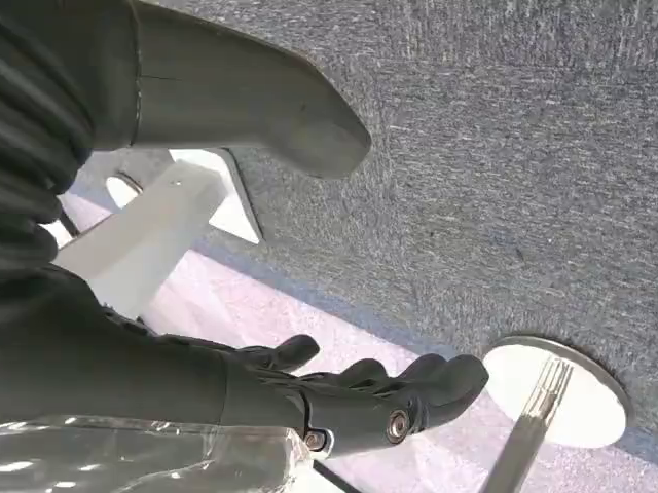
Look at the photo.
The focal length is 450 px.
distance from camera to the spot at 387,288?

115.8 cm.

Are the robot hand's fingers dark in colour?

Yes, the fingers are black or dark grey.

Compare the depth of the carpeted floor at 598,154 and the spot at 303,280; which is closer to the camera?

The carpeted floor at 598,154.

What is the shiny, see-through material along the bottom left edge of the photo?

Clear plastic

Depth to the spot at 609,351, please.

83.2 cm.

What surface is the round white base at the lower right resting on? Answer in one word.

Carpet

